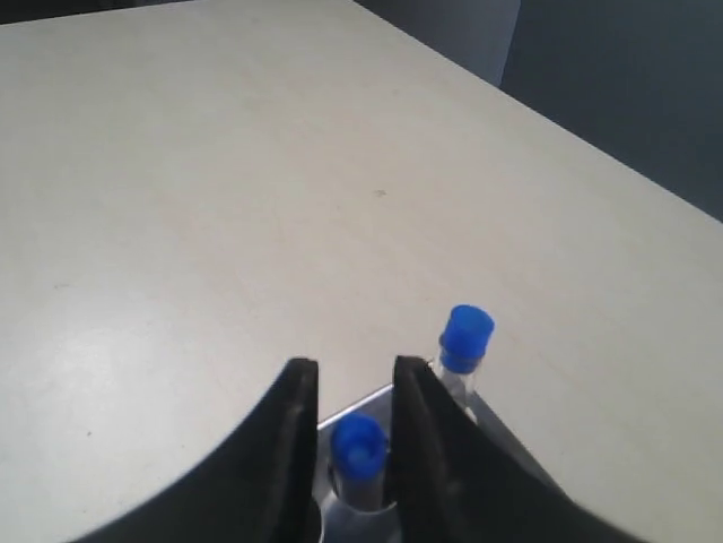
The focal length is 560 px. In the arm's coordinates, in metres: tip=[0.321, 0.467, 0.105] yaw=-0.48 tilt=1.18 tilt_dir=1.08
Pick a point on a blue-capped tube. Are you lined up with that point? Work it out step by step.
Blue-capped tube: pixel (359, 441)
Going straight down, the gripper lands at: (357, 401)
Error right in the picture ≈ 0.001 m
Error up in the picture ≈ -0.008 m
Picture right, in the arm's axes = (cos(yaw), sin(yaw)) = (cos(-0.48), sin(-0.48)) = (0.887, -0.462)
Picture up, in the arm's axes = (-sin(yaw), cos(yaw)) = (0.462, 0.887)
Move = error right * picture right + error up * picture up = 0.001 * (0.887, -0.462) + (-0.008) * (0.462, 0.887) = (-0.003, -0.008) m
Target = tip + move = (0.321, 0.467) + (-0.003, -0.008) = (0.318, 0.459) m
Distance to move = sqrt((-0.003)^2 + (-0.008)^2) = 0.009 m
Lined up (within 0.02 m)? 0.009 < 0.02, so yes
